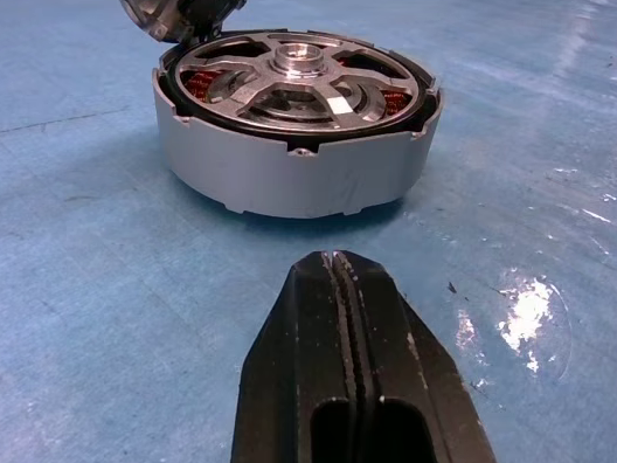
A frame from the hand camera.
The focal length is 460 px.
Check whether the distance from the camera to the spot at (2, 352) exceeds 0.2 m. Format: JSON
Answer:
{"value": false}
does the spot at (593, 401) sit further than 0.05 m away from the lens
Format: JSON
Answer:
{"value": true}
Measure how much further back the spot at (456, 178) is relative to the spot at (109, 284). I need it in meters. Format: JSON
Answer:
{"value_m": 0.061}
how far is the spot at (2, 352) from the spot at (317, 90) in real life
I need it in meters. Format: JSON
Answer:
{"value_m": 0.107}
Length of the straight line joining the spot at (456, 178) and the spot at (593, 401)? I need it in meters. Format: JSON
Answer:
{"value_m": 0.094}
